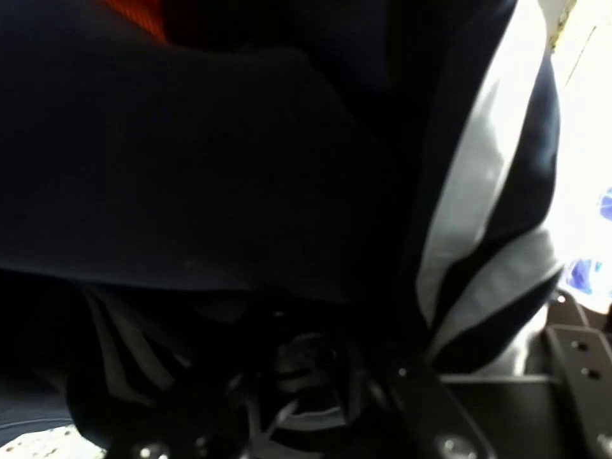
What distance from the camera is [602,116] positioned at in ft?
1.691

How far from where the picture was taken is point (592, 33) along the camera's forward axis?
1.781 ft

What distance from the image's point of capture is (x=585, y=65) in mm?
541

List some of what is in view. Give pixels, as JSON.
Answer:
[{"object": "jacket", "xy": [238, 166]}]

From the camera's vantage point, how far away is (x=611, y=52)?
0.522m

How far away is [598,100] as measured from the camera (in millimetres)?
521

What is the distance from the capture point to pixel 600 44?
1.740 feet

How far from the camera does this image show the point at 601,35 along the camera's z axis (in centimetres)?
53.2

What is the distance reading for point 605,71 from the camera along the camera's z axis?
20.59 inches
